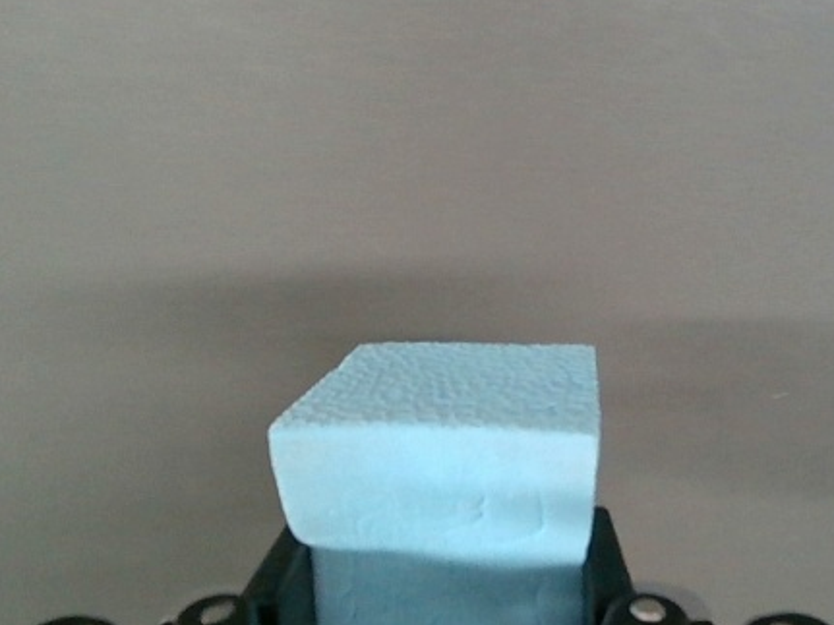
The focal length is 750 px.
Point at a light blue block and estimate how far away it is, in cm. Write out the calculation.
Position in the image: (434, 463)
Opposite edges: (298, 536), (586, 543)
Size in the image = √((586 - 298)² + (543 - 536)²) = 288 px
True size ≈ 5.4 cm
Depth = focal length × true size / size in the image = 750 × 5.4 / 288 = 14.1 cm
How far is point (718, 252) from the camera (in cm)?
29.0
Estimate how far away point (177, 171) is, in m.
0.302
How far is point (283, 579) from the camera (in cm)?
12.9
